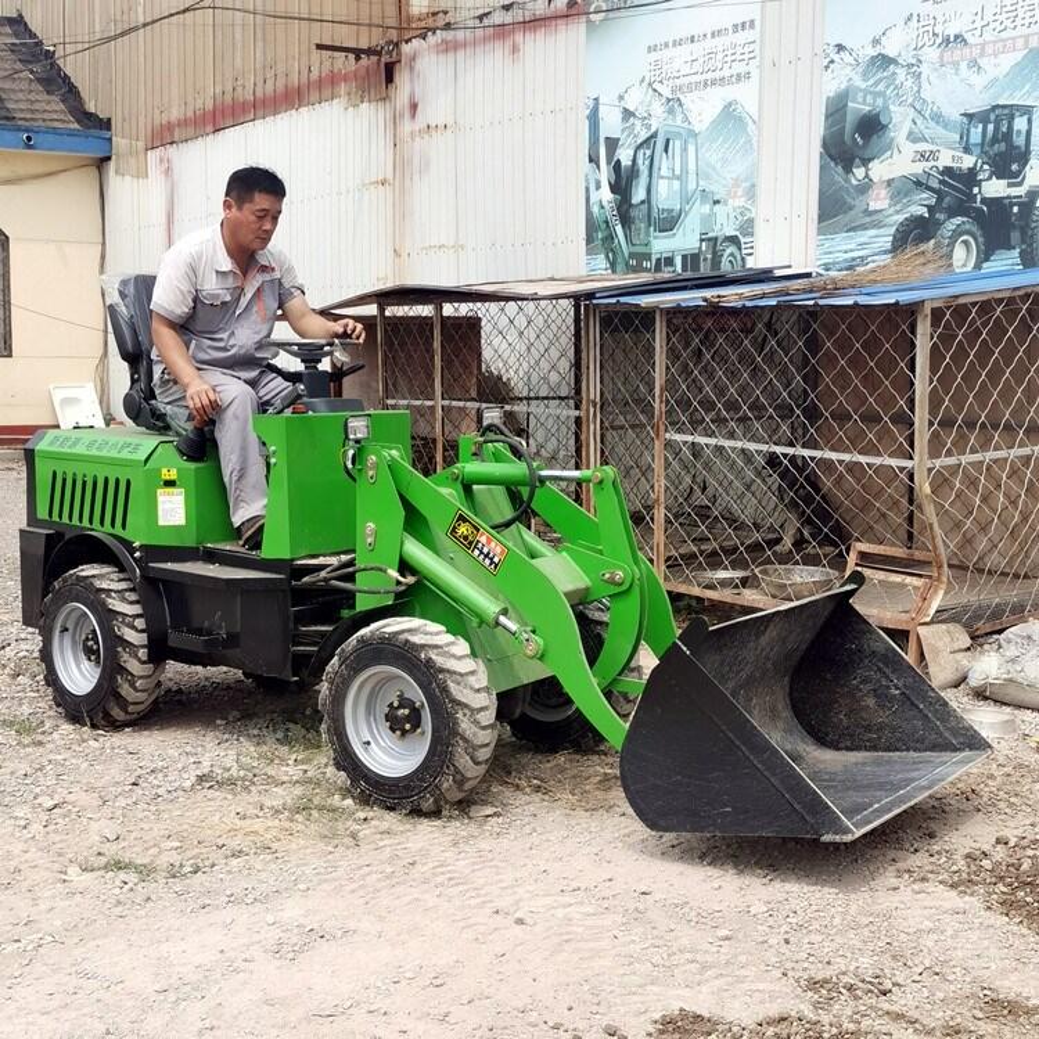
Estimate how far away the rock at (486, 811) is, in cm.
532.8
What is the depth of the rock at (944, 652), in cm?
731.6
